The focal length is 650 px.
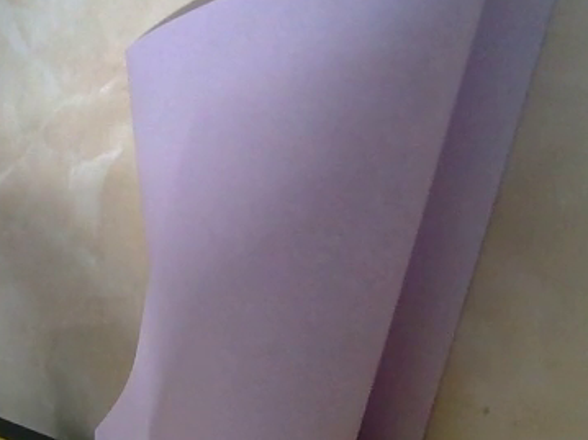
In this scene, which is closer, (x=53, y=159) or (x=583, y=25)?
(x=583, y=25)

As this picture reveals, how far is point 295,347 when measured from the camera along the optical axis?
0.237 ft

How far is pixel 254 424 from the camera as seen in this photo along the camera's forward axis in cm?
7.6

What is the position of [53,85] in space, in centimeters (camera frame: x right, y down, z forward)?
(-5.2, -2.9, 13.6)

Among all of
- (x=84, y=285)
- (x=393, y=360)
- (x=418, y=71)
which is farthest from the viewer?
(x=84, y=285)

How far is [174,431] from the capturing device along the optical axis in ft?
0.276

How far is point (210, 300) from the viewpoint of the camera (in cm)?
7.7

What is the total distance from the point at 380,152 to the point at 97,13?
8.0 cm

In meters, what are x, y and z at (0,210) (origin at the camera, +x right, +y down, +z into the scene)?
(-0.076, -0.003, 0.161)

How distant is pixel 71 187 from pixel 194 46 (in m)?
0.053

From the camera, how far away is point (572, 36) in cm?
6.8

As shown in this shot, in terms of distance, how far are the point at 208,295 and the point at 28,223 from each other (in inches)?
3.64

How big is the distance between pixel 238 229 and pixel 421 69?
2.6cm

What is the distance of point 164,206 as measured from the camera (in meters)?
0.111

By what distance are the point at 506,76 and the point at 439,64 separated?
0.013 meters

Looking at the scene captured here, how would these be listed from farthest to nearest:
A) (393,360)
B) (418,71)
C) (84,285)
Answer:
(84,285)
(393,360)
(418,71)

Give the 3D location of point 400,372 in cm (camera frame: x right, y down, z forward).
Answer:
(1.4, 2.0, 8.5)

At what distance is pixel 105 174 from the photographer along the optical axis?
0.415 ft

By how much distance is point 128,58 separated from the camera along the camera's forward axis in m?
0.115

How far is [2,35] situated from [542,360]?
13.6 cm

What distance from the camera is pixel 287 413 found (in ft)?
0.244

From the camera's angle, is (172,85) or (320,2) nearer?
(320,2)

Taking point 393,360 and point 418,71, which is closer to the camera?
point 418,71
